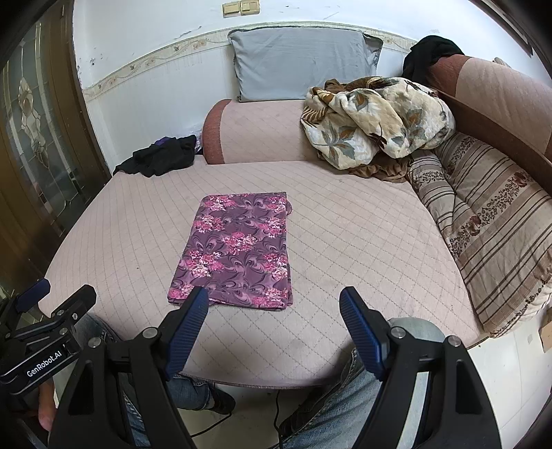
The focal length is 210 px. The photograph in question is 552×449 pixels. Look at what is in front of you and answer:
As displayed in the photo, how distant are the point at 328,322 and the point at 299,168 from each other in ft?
1.763

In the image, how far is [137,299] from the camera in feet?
1.197

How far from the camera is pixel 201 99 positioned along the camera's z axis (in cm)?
88.4

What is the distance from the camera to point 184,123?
3.190 feet

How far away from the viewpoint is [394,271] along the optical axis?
385 millimetres

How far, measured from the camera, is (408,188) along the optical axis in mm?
595

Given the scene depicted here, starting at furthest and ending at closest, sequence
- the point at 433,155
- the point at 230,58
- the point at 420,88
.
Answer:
the point at 230,58 → the point at 433,155 → the point at 420,88

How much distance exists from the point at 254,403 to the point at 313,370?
0.414m

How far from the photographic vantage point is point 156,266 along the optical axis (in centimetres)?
43.0

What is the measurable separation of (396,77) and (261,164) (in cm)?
60.3

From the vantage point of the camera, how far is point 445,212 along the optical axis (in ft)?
1.478

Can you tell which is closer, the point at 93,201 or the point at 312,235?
the point at 312,235

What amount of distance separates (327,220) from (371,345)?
18.05 inches

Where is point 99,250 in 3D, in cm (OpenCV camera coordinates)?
(-52.0, 5.7, 47.3)

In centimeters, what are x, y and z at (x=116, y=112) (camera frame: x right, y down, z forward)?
(-98.8, -74.3, 88.9)

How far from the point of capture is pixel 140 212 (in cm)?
58.9

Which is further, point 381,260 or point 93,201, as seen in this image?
point 93,201
